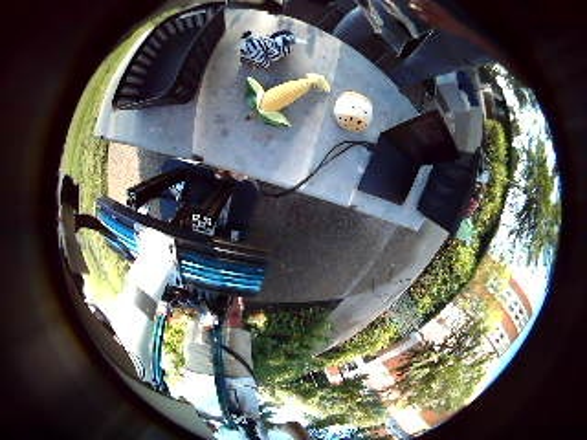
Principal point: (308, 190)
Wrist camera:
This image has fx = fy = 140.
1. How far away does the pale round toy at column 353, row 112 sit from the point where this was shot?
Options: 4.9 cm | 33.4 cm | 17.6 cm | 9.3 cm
33.4 cm
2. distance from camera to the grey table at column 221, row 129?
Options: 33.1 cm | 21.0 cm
33.1 cm
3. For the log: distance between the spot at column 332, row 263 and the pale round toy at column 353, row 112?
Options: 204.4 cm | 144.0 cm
144.0 cm
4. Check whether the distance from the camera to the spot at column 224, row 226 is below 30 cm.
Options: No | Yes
No
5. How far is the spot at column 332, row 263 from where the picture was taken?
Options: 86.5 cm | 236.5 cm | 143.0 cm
143.0 cm
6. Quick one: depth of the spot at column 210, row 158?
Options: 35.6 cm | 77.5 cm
35.6 cm
